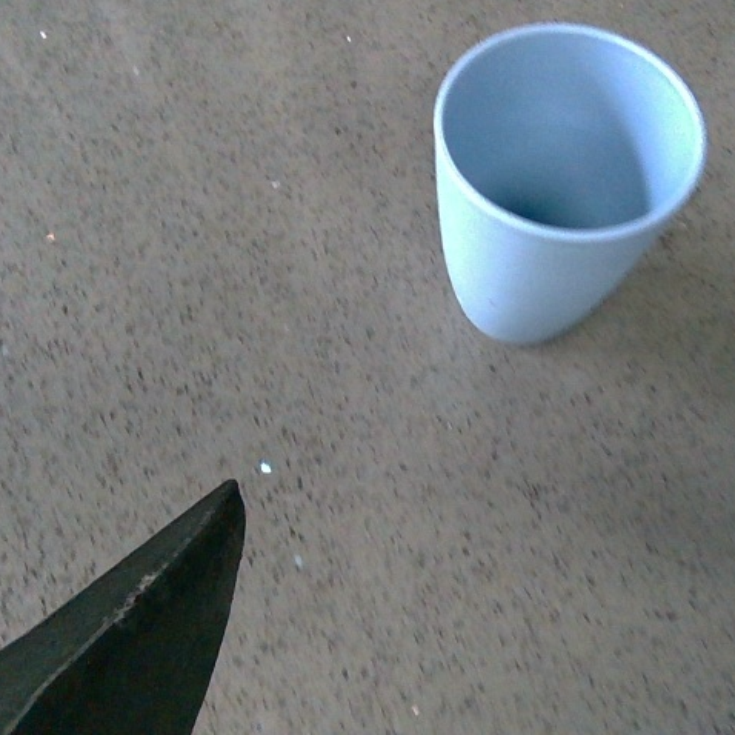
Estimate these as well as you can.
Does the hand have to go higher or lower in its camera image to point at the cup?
up
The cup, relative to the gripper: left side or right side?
right
